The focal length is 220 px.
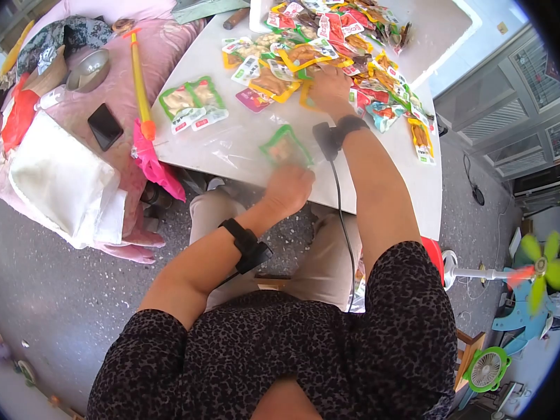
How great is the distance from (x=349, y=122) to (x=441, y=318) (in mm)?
342

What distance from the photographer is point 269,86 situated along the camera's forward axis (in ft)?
1.314

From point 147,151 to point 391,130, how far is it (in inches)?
23.17

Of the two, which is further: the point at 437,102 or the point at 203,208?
the point at 437,102

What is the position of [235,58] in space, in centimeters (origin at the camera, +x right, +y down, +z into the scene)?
(-10.2, -37.9, 42.9)

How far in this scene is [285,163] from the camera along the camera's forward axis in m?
0.405

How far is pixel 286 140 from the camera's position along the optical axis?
0.398 metres

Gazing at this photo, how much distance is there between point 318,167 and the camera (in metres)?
0.427

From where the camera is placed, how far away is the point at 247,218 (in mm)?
358

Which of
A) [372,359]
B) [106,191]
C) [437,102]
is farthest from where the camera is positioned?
[437,102]

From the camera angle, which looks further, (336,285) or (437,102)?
(437,102)

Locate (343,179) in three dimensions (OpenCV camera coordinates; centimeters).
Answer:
(12.0, -5.6, 38.7)

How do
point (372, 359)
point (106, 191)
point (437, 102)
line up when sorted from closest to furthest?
point (372, 359)
point (106, 191)
point (437, 102)

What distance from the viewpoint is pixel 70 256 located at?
27.12 inches

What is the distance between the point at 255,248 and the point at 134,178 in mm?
393

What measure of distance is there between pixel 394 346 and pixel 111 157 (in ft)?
2.023

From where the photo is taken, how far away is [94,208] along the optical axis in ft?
1.029

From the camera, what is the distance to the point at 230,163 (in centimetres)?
39.9

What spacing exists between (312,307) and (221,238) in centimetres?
16.8

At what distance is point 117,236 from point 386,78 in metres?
0.801

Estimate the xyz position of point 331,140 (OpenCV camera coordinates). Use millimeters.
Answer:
(98, -128, 377)

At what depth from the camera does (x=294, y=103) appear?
0.442m
